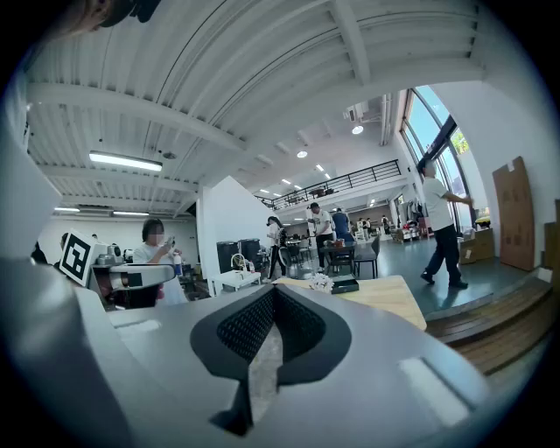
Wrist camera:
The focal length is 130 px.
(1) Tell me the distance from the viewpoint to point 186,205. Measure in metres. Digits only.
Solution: 3.761
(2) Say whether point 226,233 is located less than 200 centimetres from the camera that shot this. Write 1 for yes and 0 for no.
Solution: 0
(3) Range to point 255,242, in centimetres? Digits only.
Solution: 396.1
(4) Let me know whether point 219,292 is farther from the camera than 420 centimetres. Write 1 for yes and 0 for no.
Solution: 0
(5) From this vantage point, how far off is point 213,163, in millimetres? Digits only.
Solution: 2358
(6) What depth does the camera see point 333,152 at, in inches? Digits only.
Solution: 258.4
